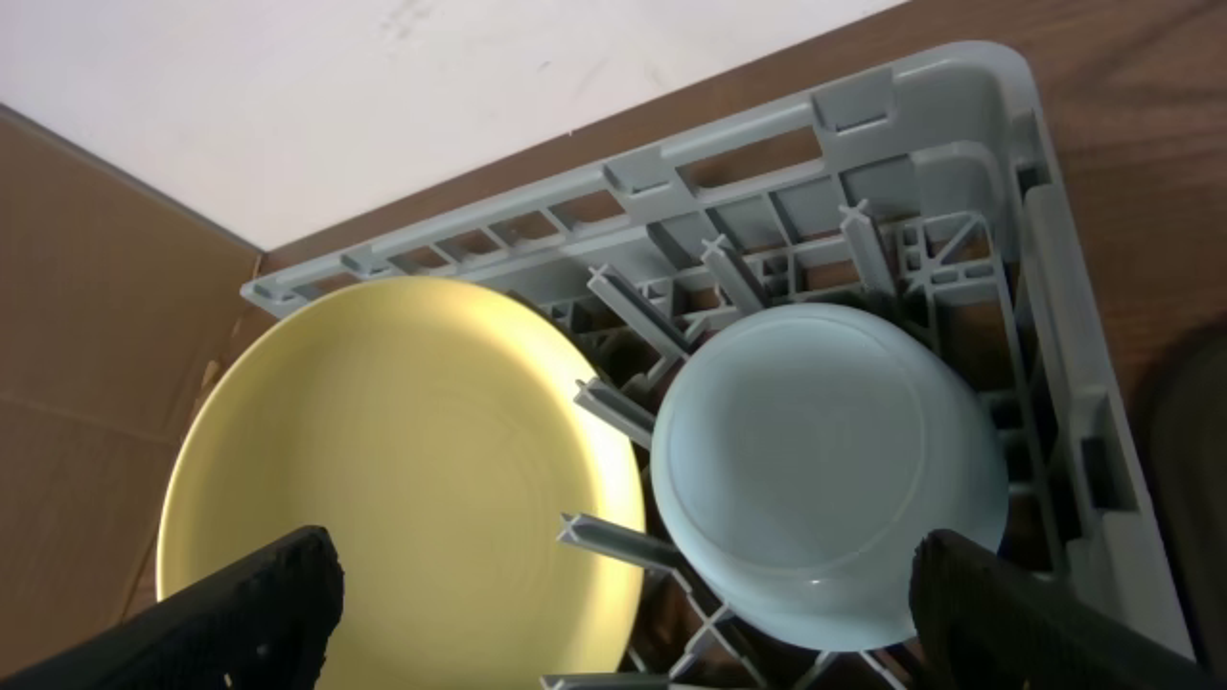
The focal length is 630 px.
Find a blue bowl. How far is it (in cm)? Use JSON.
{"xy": [825, 470], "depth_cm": 18.1}
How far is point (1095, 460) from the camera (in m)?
0.151
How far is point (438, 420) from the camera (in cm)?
24.8
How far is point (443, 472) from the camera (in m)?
0.244
